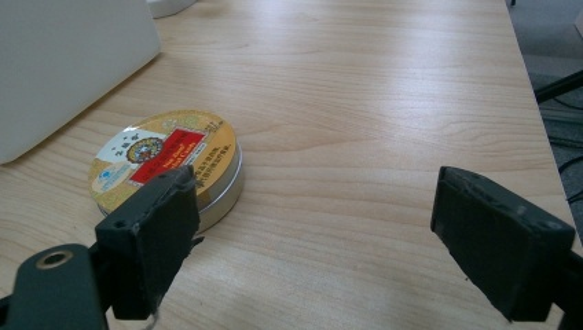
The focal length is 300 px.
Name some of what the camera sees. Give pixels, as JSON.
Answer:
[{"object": "tin", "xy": [168, 165]}]

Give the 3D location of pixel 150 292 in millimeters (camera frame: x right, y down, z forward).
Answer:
(-31, 28, 66)

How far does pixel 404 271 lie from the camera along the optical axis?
116 millimetres

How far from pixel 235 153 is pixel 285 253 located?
0.05 metres

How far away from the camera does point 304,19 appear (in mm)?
291

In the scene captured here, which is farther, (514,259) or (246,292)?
(246,292)

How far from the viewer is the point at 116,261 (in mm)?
63

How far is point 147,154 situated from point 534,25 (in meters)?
2.19

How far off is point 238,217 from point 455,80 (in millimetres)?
171

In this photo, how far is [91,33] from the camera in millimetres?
200

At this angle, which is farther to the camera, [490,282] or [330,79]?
[330,79]

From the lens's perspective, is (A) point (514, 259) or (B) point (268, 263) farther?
(B) point (268, 263)

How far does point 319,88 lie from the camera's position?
8.17 inches

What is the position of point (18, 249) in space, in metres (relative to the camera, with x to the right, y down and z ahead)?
(-0.128, 0.040, 0.139)

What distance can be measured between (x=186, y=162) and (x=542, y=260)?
12.6 cm

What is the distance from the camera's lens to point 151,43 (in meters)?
0.25

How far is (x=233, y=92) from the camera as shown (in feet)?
0.70

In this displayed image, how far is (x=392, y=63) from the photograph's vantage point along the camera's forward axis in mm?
222
